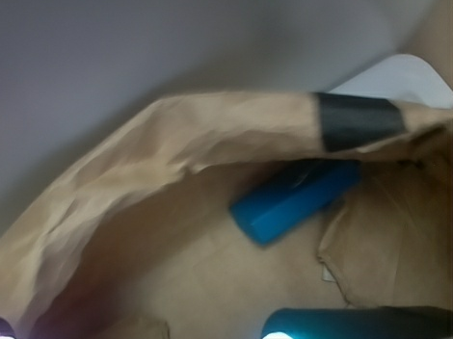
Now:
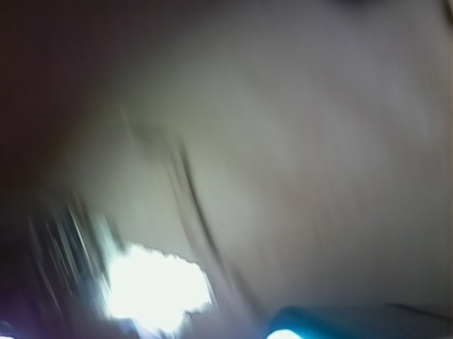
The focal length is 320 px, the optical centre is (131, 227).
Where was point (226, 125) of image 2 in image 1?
[189, 304]
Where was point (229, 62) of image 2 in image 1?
[192, 266]
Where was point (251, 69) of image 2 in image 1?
[203, 272]
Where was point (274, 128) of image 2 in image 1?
[214, 309]
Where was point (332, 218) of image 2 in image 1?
out of view
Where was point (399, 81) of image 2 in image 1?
[281, 290]
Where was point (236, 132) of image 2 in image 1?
[194, 309]
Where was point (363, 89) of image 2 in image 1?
[262, 292]
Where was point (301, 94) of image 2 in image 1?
[229, 292]
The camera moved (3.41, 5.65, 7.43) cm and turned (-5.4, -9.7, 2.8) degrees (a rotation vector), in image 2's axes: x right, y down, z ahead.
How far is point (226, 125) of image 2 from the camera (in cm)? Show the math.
Match in image 1: (189, 304)
Lens distortion: small
With the camera's turn undone = (189, 304) rotated by (5.4, 9.7, -2.8) degrees = (249, 271)
Shift in y = 271 - 125 = 146 px
Pixels from centre = 271 - 227 = 44 px
Depth = (focal length * move down - pixels from centre * move ahead) / shift = (320 * 5.65 - 44 * 7.43) / 146 = (1808 - 326.92) / 146 = 1481.08 / 146 = 10.1 cm
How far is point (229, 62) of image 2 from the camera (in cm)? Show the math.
Match in image 1: (192, 266)
Lens distortion: too large to triangulate
Estimated depth ~ 10.0 cm
